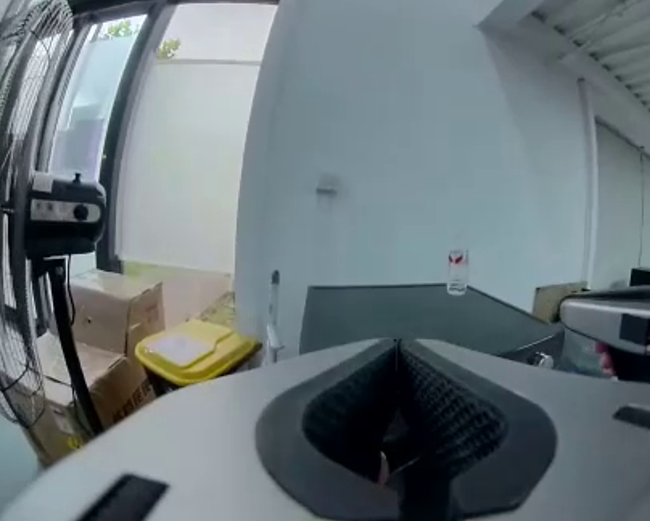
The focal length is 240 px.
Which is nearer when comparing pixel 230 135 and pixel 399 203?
pixel 399 203

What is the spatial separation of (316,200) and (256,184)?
27.7 centimetres

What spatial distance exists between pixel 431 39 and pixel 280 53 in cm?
87.2

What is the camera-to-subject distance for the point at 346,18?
3.086ft

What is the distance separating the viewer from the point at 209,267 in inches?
59.15

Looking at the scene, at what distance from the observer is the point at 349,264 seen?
46.17 inches

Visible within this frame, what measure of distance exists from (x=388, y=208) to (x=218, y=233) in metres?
1.000

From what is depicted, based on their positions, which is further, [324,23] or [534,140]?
[534,140]

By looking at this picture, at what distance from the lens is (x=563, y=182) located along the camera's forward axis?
1136mm

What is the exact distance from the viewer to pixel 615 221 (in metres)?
1.341

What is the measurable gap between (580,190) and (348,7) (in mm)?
2119

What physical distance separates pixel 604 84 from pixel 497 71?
1356 mm

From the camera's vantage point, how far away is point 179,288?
1508 millimetres

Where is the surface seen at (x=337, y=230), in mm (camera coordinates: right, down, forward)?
(53, -138, 1143)

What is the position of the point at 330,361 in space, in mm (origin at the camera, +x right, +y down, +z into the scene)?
(1, 41, 100)

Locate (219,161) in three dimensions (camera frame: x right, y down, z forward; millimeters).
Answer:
(-646, -554, 1381)

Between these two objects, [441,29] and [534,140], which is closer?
[441,29]

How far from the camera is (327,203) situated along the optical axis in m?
1.120

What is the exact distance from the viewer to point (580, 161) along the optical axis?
111.5 cm

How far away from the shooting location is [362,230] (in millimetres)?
1146

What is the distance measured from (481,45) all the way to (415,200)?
117.7 cm
